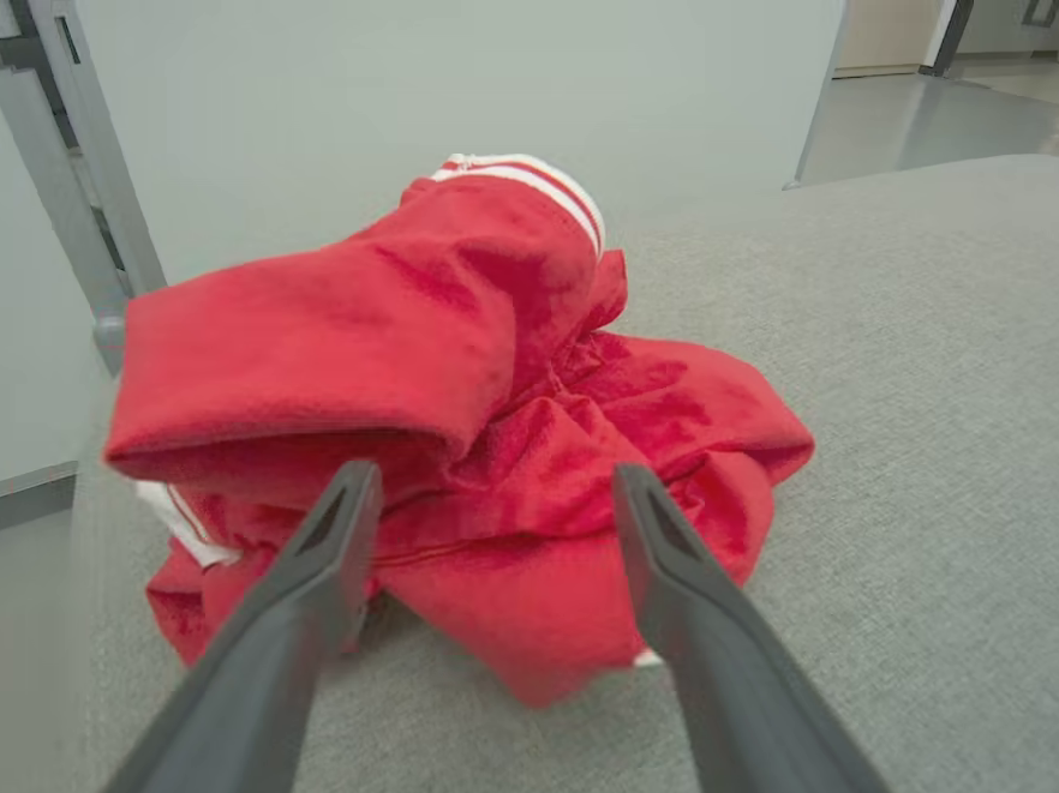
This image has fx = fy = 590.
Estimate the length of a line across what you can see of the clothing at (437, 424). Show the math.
Real size ≈ 13.3 cm
Edges: (352, 235), (561, 698)
Apparent size = sqrt((561 - 352)^2 + (698 - 235)^2) = 508 px
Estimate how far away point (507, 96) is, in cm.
67.5
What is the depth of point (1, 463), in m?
0.648
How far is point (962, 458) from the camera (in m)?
0.243
